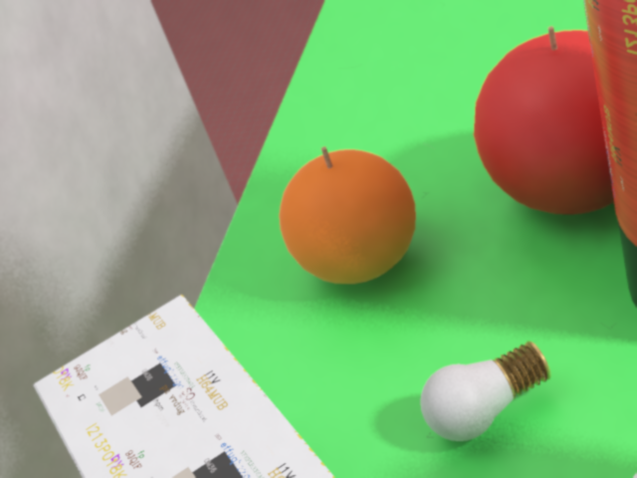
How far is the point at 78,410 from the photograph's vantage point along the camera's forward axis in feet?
1.17

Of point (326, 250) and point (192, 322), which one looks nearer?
point (192, 322)

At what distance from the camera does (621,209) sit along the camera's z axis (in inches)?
15.74

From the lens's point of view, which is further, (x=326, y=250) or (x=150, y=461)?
(x=326, y=250)

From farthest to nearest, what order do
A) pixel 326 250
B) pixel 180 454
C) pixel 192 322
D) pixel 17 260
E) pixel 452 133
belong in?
1. pixel 17 260
2. pixel 452 133
3. pixel 326 250
4. pixel 192 322
5. pixel 180 454

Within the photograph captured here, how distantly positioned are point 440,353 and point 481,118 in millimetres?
104

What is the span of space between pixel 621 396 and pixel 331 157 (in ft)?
0.53

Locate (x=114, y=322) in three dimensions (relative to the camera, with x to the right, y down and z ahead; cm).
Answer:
(-17.1, 7.0, 90.2)

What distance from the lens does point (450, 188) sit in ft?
1.73

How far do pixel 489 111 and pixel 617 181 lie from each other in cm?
8.3

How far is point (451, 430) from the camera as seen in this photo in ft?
1.28

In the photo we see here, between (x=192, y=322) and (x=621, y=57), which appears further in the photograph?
(x=192, y=322)

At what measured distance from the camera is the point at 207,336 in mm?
367

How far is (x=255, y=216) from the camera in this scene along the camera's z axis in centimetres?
55.7

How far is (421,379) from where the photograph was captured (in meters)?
0.43

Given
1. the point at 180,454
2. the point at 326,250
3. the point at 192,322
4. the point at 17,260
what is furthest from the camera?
the point at 17,260

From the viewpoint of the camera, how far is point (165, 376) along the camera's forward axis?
357mm

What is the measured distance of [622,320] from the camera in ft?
1.41

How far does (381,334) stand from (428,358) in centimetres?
2.8

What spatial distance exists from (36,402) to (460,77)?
15.87 inches

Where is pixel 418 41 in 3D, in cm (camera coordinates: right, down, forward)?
(6.0, -11.9, 64.9)

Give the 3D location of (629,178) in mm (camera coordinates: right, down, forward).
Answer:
(110, -21, 379)

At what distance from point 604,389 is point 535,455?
39mm
